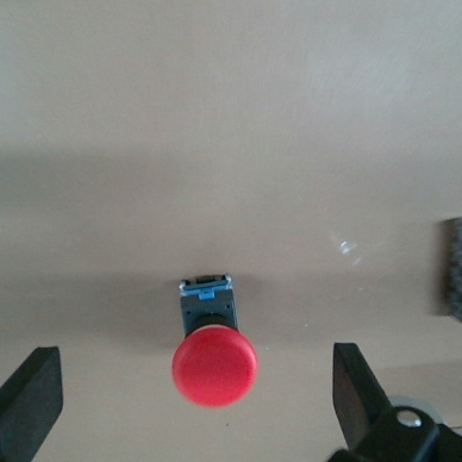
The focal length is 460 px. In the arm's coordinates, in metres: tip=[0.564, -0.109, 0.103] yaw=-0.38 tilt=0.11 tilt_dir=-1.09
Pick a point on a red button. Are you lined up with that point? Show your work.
Red button: pixel (216, 360)
Going straight down, the gripper lands at: (196, 258)
Gap right in the image ≈ 0.008 m
Gap up in the image ≈ -0.023 m
Image right, in the arm's axes = (cos(yaw), sin(yaw)) = (cos(-0.38), sin(-0.38)) = (0.929, -0.371)
Image up, in the arm's axes = (-sin(yaw), cos(yaw)) = (0.371, 0.929)
Move = gap right · image right + gap up · image up = 0.008 · (0.929, -0.371) + (-0.023) · (0.371, 0.929) = (-0.001, -0.024) m
New position = tip + move = (0.564, -0.109) + (-0.001, -0.024) = (0.563, -0.133) m
Distance to move = √((-0.001)² + (-0.024)²) = 0.024 m
Lined up (within 0.02 m)? 0.024 ≥ 0.02, so no
